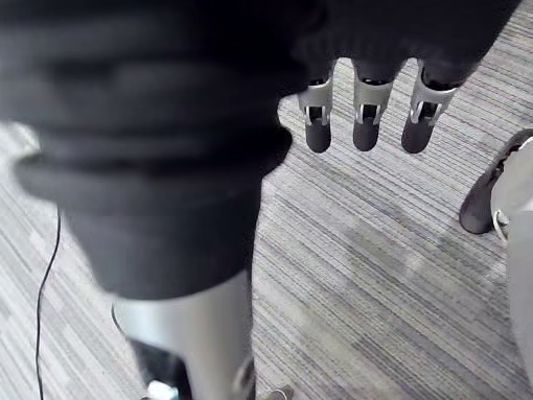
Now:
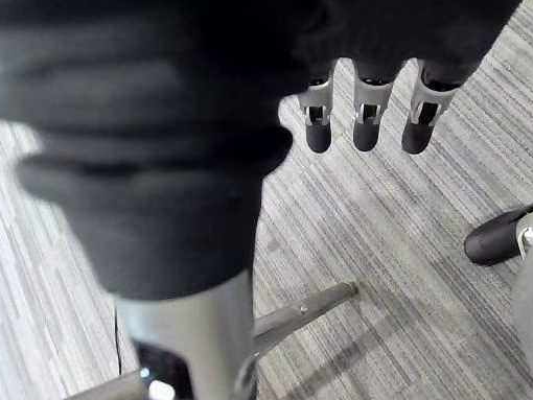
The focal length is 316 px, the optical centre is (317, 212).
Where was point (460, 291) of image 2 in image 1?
[385, 367]
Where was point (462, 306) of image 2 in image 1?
[391, 381]
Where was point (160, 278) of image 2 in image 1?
on the gripper
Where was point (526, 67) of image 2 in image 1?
[378, 154]
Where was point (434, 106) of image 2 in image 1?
on the gripper
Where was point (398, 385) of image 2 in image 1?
out of view
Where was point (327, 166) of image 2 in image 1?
hidden
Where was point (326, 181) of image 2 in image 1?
hidden
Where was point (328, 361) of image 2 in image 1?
out of view
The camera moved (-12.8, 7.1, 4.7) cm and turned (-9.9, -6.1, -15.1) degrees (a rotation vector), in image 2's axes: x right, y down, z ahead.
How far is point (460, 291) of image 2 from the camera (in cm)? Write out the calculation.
In image 1: (385, 367)
Lens distortion: small
Corrected for the turn = (385, 367) rotated by (9.9, 6.1, 15.1) degrees = (380, 323)
Parallax in x = 380 - 460 = -80 px
Pixels from centre = 380 - 317 = 63 px
Depth = (focal length * move right - pixels from centre * move ahead) / parallax = (316 * (-12.8) - 63 * 4.7) / (-80) = (-4044.8 - 296.1) / (-80) = -4340.9 / (-80) = 54.3 cm
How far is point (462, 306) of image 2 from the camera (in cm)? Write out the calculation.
In image 1: (391, 381)
Lens distortion: small
Corrected for the turn = (391, 381) rotated by (9.9, 6.1, 15.1) degrees = (382, 336)
Parallax in x = 382 - 462 = -80 px
Pixels from centre = 382 - 317 = 65 px
Depth = (focal length * move right - pixels from centre * move ahead) / parallax = (316 * (-12.8) - 65 * 4.7) / (-80) = (-4044.8 - 305.5) / (-80) = -4350.3 / (-80) = 54.4 cm
